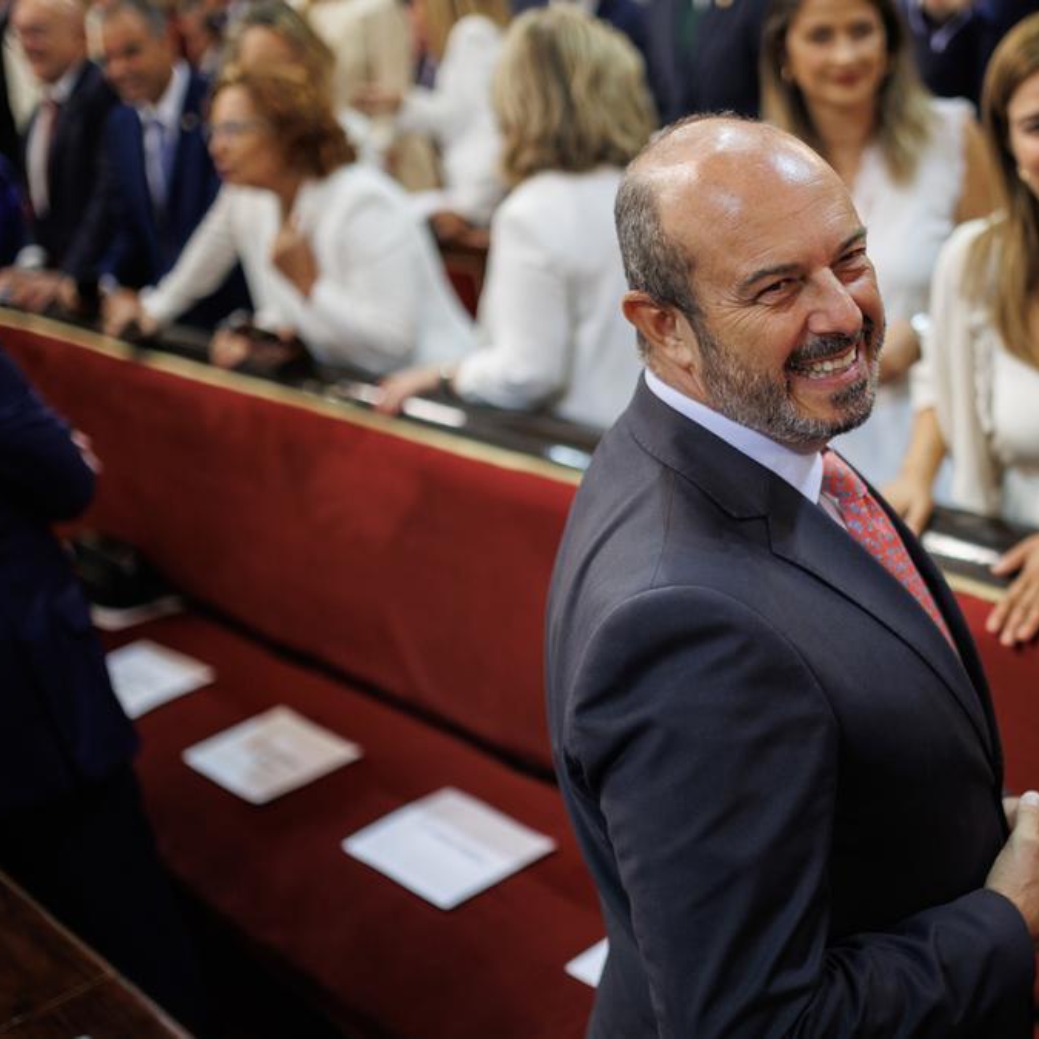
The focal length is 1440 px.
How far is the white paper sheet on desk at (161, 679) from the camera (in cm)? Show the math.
Edge pixels: (124, 711), (211, 668)
Real span ≈ 21.8 cm
Span in pixels = sqrt((211 - 124)^2 + (711 - 668)^2) = 97 px
Distance = focal length * real span / span in pixels = 1440 * 21.8 / 97 = 323.6 cm
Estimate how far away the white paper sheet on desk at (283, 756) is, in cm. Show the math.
Edge pixels: (182, 756), (362, 753)
Real span ≈ 35.5 cm
Span in pixels = sqrt((362 - 182)^2 + (756 - 753)^2) = 180 px
Distance = focal length * real span / span in pixels = 1440 * 35.5 / 180 = 284.0 cm
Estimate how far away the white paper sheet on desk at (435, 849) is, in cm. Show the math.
Edge pixels: (342, 842), (554, 849)
Real span ≈ 36.3 cm
Span in pixels = sqrt((554 - 342)^2 + (849 - 842)^2) = 212 px
Distance = focal length * real span / span in pixels = 1440 * 36.3 / 212 = 246.6 cm
